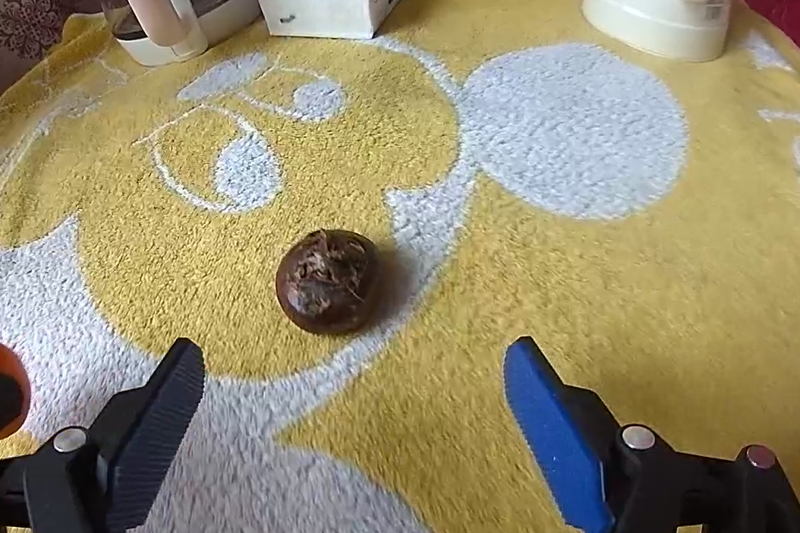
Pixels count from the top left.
Suppose the planner mirrors the frame horizontally. Which side, left or right, holds the towel at 622,295?

left

Which way, left or right, is the wrong direction to pan the camera to centre the towel at 622,295?

left

